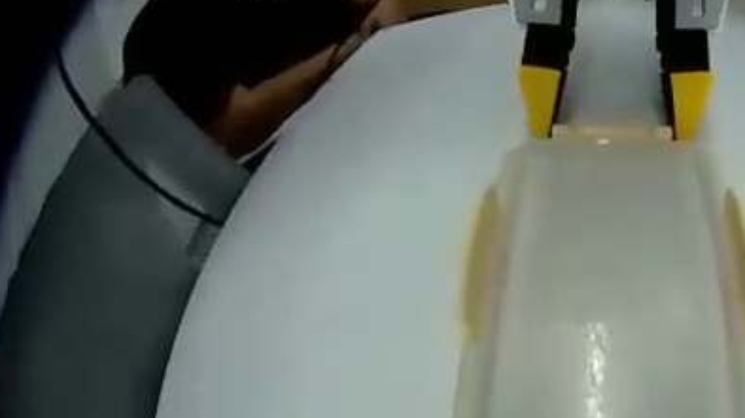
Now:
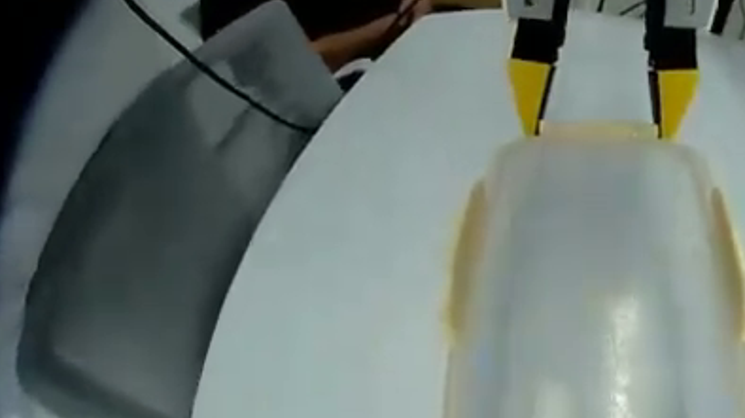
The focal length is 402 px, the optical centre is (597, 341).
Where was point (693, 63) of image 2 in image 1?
moved
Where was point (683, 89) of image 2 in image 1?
moved
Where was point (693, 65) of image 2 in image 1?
moved
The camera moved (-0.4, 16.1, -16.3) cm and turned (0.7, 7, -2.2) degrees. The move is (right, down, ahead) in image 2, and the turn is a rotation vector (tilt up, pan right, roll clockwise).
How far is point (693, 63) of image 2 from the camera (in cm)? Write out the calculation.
In image 1: it moved, so can't triangulate
Depth ≈ 15.6 cm
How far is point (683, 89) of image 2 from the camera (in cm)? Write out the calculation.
In image 1: it moved, so can't triangulate
Depth ≈ 16.5 cm
